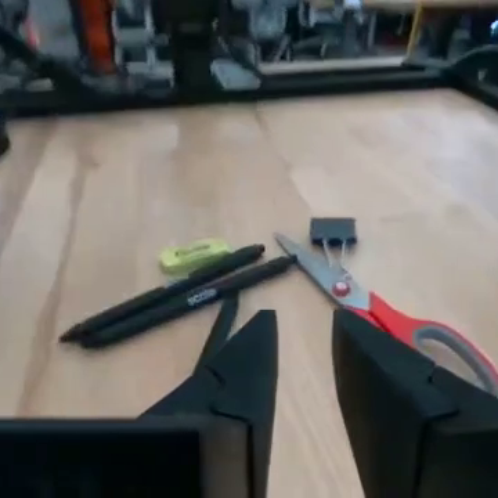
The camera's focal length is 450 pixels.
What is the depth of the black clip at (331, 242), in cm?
32.0
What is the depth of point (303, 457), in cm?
19.6
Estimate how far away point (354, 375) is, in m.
0.086
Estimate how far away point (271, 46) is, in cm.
204.8
